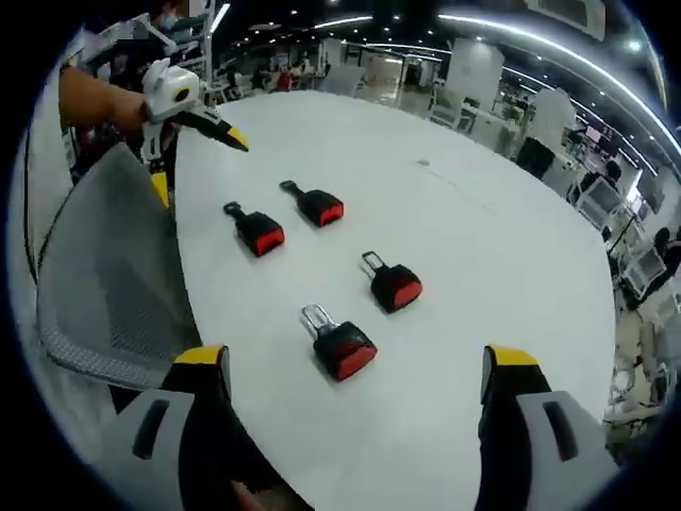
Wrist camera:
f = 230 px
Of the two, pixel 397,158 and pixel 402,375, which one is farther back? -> pixel 397,158
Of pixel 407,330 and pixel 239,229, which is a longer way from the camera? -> pixel 239,229
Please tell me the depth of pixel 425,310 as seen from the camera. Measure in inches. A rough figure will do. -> roughly 10 inches
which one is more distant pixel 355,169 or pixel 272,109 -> pixel 272,109
